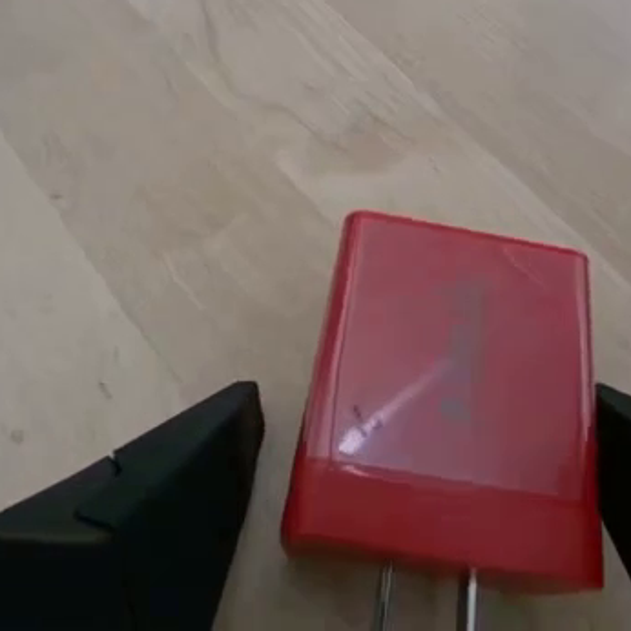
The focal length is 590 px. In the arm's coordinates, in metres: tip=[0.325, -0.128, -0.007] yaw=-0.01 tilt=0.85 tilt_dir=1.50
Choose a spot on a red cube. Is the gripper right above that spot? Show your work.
Red cube: at (445, 403)
Spot straight below the gripper: (413, 404)
Offset right in the picture ~ 0.000 m
Offset up in the picture ~ -0.008 m
Picture right, in the arm's axes = (cos(yaw), sin(yaw)) = (cos(-0.01), sin(-0.01)) = (1.000, -0.010)
Picture up, in the arm's axes = (-sin(yaw), cos(yaw)) = (0.010, 1.000)
Move = offset right * picture right + offset up * picture up = 0.000 * (1.000, -0.010) + (-0.008) * (0.010, 1.000) = (0.000, -0.008) m
Goal = tip + move = (0.325, -0.128) + (0.000, -0.008) = (0.325, -0.136) m
Distance to move = sqrt(0.000**2 + (-0.008)**2) = 0.008 m
Lined up (within 0.02 m)? 0.008 < 0.02, so yes
